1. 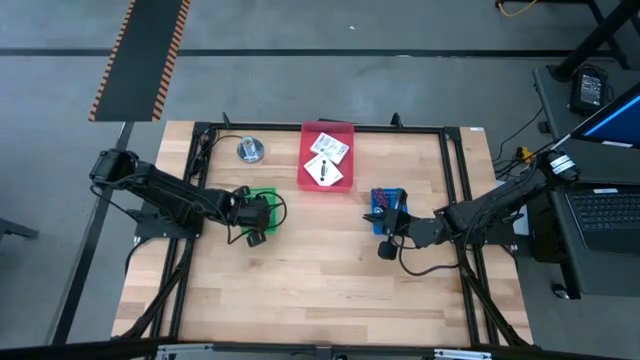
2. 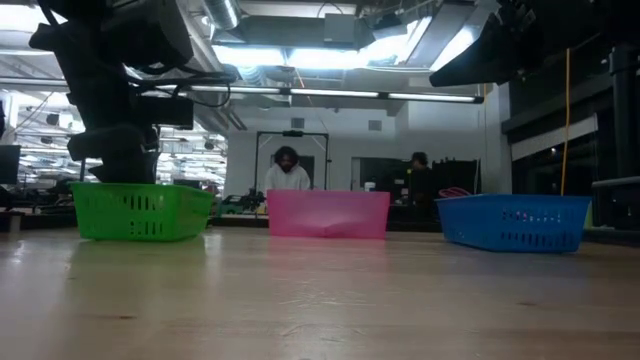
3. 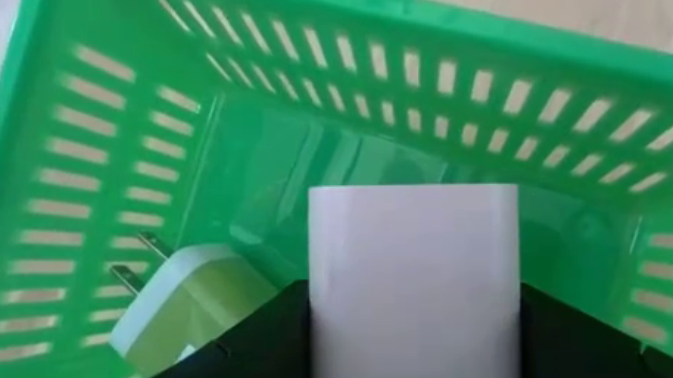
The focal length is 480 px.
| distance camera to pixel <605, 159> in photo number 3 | 3.9 inches |
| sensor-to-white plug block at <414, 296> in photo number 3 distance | 3.4 inches |
